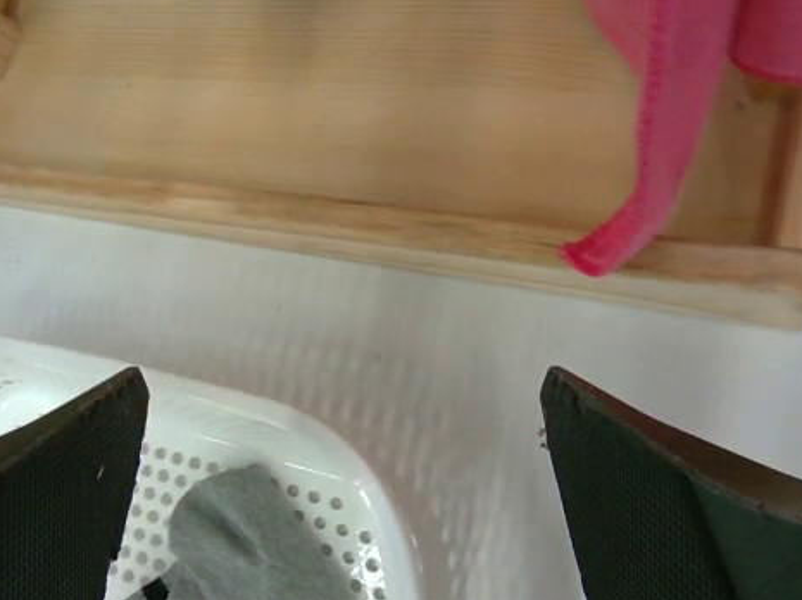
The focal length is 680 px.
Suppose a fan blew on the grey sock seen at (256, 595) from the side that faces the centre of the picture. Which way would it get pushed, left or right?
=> Left.
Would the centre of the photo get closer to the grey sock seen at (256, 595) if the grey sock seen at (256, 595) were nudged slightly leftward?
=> No.
